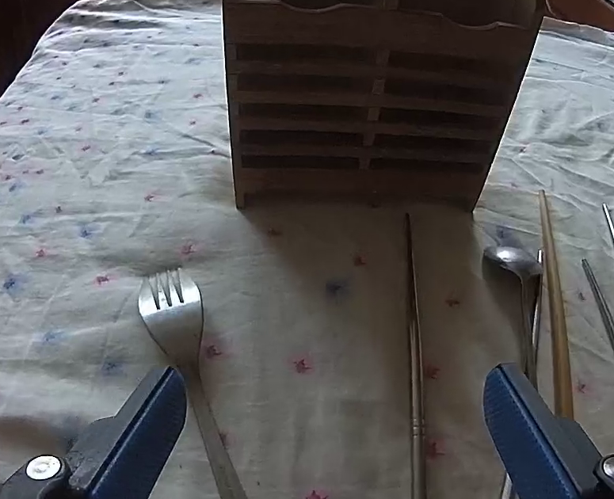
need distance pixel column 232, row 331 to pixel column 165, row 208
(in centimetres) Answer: It comes to 8.9 centimetres.
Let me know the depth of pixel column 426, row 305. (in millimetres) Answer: Maybe 228 millimetres.
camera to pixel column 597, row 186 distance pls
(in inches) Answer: 12.1 inches or so.
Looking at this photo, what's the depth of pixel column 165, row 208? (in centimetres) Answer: Depth: 26.2 centimetres.
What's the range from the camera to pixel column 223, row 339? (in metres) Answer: Roughly 0.208 metres from the viewpoint.
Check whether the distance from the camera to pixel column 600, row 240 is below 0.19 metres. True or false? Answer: False.
